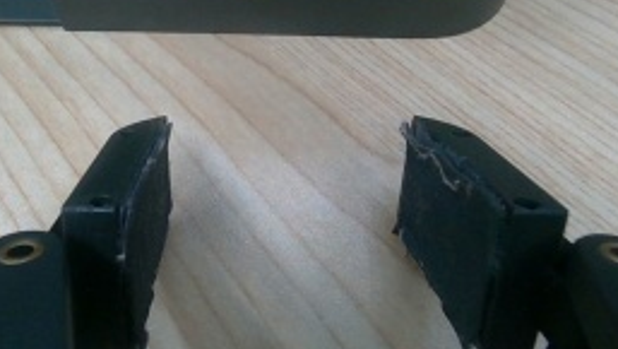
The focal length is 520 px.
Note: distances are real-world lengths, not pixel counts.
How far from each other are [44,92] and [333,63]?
72 millimetres

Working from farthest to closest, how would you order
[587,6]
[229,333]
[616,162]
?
[587,6], [616,162], [229,333]

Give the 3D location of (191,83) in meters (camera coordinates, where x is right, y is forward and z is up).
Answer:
(-0.029, 0.126, 0.023)

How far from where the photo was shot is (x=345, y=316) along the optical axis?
4.10 inches

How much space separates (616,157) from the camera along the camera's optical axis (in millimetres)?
125

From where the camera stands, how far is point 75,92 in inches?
4.80

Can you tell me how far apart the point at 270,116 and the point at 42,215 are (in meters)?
0.056

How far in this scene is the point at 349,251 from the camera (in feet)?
0.361

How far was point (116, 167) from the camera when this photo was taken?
74 mm

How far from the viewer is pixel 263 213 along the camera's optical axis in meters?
0.112

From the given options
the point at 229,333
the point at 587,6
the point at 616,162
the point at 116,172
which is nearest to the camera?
the point at 116,172

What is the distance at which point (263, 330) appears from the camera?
0.333 ft

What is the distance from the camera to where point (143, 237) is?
7.4cm

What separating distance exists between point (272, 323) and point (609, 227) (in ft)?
0.236

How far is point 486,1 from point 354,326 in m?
0.083

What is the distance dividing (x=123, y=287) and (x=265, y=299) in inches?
1.62

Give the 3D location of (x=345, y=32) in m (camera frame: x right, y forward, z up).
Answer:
(0.009, 0.134, 0.036)

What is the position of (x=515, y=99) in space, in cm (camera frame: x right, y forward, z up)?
(4.8, 13.0, 1.8)

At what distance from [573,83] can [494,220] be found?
8.1 centimetres

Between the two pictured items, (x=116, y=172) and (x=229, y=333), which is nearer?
(x=116, y=172)

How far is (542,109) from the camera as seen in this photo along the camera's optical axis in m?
0.129

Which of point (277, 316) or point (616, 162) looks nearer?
point (277, 316)
